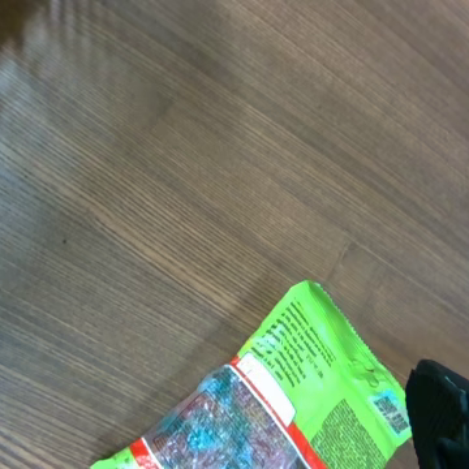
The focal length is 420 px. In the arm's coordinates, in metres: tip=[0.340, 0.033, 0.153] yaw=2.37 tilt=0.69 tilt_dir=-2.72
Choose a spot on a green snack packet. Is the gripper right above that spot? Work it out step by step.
Green snack packet: pixel (297, 408)
Going straight down, the gripper lands at: (114, 339)
Error right in the picture: about 0.110 m
Error up in the picture: about -0.041 m
Picture right, in the arm's axes = (cos(yaw), sin(yaw)) = (cos(2.37), sin(2.37)) = (-0.717, 0.697)
Picture up, in the arm's axes = (-sin(yaw), cos(yaw)) = (-0.697, -0.717)
Move = error right * picture right + error up * picture up = 0.110 * (-0.717, 0.697) + (-0.041) * (-0.697, -0.717) = (-0.050, 0.106) m
Target = tip + move = (0.340, 0.033) + (-0.050, 0.106) = (0.290, 0.139) m
Distance to move = sqrt((-0.050)^2 + 0.106^2) = 0.117 m
Lined up (within 0.02 m)? 0.117 >= 0.02, so no
